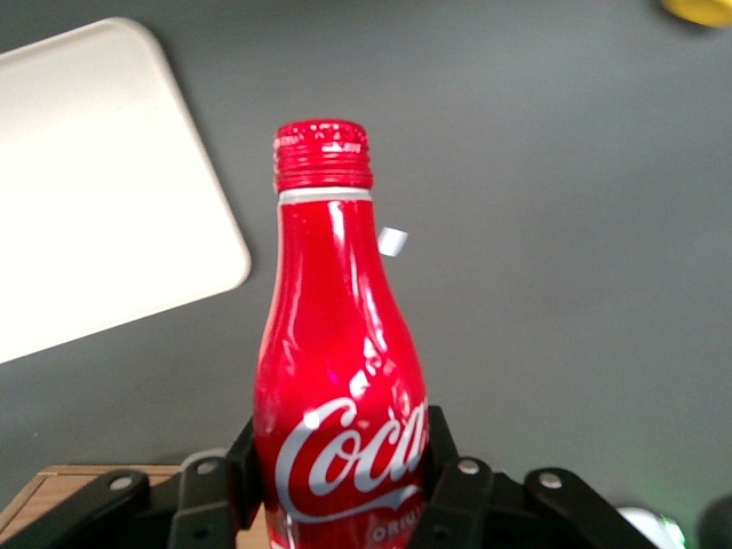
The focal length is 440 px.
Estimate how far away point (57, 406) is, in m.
0.516
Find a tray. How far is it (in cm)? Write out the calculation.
Location: (103, 195)
Edges: (40, 42), (129, 321)
Apparent size = √((129 - 40)² + (321 - 42)²) = 293 px
Physical size ≈ 27.7 cm
Distance from the camera = focal length · physical size / apparent size = 440 · 27.7 / 293 = 41.6 cm
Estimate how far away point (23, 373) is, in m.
0.498
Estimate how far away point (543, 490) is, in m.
0.096
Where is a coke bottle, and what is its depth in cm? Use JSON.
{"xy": [339, 378], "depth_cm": 10.7}
